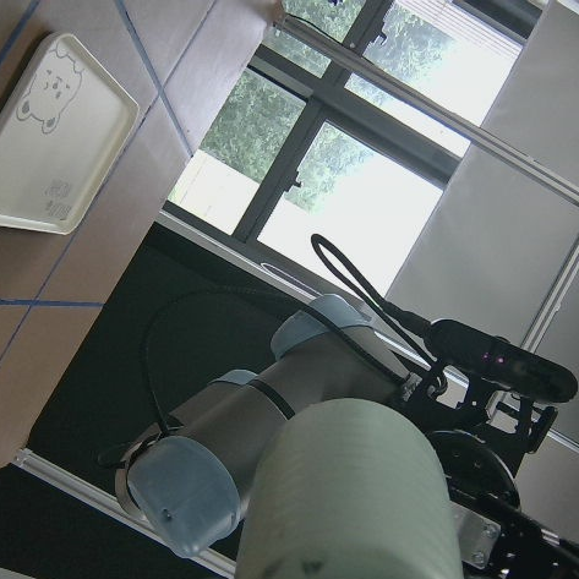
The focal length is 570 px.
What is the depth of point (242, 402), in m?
0.408
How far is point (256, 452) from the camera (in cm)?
38.8
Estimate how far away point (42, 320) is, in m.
0.976
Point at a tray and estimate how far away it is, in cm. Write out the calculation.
Location: (61, 131)
Opposite edges: (8, 225), (99, 63)
Span in pixels = √((99 - 8)² + (225 - 63)²) = 186 px
True span ≈ 22.3 cm
Distance = focal length · true span / span in pixels = 570 · 22.3 / 186 = 68.3 cm
